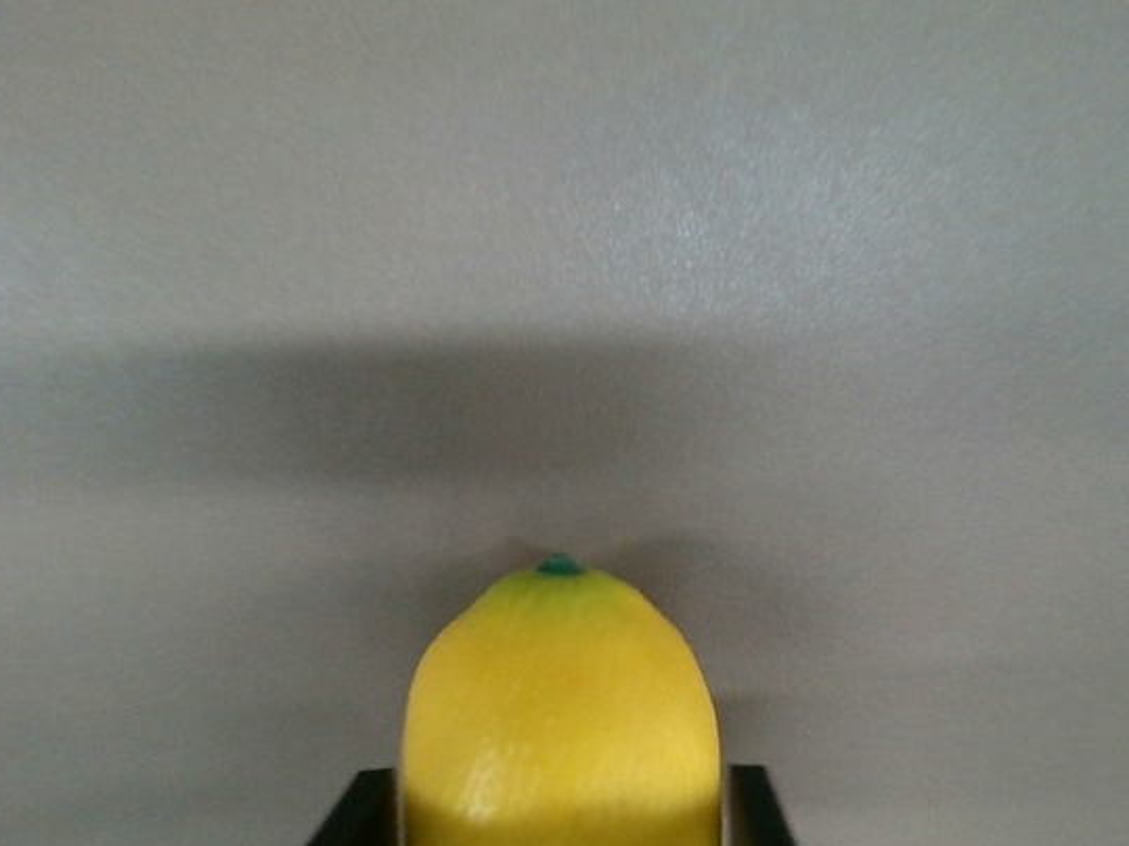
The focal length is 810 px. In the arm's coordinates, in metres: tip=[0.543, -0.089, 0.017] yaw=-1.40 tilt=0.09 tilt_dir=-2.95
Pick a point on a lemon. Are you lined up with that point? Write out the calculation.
Lemon: pixel (560, 765)
Where the gripper would land: (561, 800)
Error right in the picture ~ 0.003 m
Error up in the picture ~ 0.028 m
Picture right, in the arm's axes = (cos(yaw), sin(yaw)) = (cos(-1.40), sin(-1.40)) = (0.170, -0.985)
Picture up, in the arm's axes = (-sin(yaw), cos(yaw)) = (0.985, 0.170)
Move = error right * picture right + error up * picture up = 0.003 * (0.170, -0.985) + 0.028 * (0.985, 0.170) = (0.028, 0.002) m
Target = tip + move = (0.543, -0.089) + (0.028, 0.002) = (0.571, -0.087) m
Length of the move = sqrt(0.028**2 + 0.002**2) = 0.028 m
Lined up (within 0.02 m)? 0.028 >= 0.02, so no
